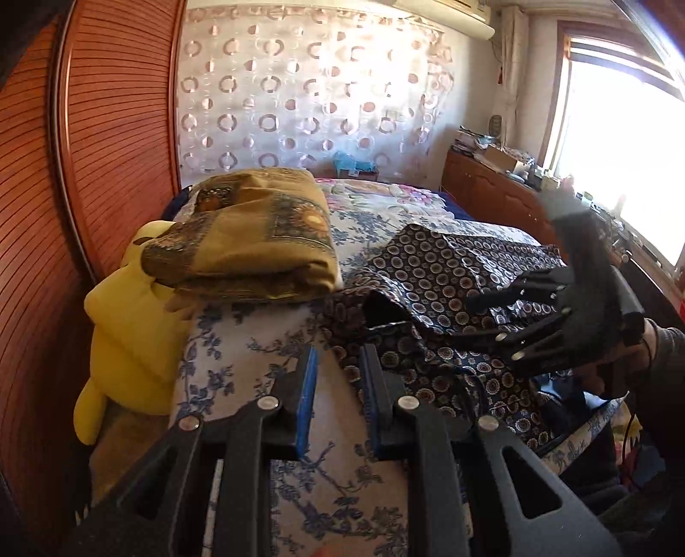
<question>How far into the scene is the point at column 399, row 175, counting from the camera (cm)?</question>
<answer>Close to 211.3cm.</answer>
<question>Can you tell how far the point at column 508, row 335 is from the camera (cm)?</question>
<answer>Looks like 16.7cm.</answer>
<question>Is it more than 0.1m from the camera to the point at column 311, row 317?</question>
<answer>yes</answer>
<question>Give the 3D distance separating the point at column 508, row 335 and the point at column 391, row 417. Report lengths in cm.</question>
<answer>About 14.6cm.</answer>
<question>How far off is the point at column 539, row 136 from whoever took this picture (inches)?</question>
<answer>54.4in from the camera.</answer>
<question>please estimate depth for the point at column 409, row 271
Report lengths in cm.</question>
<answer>About 30.7cm from the camera.</answer>
